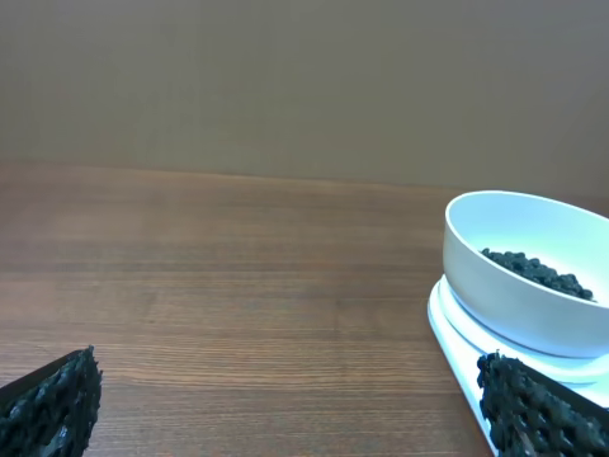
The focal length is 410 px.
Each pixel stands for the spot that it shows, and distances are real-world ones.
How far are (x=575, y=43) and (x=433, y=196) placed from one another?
0.901ft

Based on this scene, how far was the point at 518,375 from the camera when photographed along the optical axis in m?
0.086

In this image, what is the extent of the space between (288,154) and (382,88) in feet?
0.527

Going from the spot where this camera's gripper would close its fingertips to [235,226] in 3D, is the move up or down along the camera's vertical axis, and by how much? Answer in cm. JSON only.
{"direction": "up", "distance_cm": 3.6}

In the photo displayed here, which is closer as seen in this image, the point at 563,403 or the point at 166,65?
the point at 563,403

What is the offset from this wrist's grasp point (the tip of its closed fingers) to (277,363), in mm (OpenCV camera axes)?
(-19, 69, 217)

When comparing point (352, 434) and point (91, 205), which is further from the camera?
point (91, 205)

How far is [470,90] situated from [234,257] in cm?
40.9

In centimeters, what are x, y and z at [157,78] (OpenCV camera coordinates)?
(-19.5, -19.9, 54.3)

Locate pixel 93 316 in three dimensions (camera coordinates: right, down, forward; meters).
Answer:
(-0.174, 0.072, 0.334)

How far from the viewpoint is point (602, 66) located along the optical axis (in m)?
0.575

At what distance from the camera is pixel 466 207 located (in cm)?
36.7

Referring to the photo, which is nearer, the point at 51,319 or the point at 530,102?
the point at 51,319

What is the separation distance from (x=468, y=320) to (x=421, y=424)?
8.6 cm

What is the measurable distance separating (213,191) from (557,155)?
0.528 meters

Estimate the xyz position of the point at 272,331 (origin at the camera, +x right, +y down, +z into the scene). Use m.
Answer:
(-0.027, 0.086, 0.341)

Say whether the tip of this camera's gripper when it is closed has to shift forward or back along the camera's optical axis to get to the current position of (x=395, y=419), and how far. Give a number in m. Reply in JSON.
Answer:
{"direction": "forward", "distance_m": 0.186}

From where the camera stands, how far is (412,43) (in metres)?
0.544

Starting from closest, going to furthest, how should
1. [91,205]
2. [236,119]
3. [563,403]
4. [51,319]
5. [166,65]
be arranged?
1. [563,403]
2. [51,319]
3. [91,205]
4. [166,65]
5. [236,119]

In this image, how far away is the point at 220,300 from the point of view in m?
0.368

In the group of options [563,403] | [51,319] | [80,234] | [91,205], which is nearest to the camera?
[563,403]

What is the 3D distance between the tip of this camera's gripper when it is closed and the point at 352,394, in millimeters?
220

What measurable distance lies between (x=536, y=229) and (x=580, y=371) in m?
0.145

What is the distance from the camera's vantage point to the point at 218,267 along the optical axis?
1.351 feet

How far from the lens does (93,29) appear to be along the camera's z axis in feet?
1.666

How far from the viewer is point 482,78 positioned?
573 mm

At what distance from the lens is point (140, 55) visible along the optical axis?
0.527 m
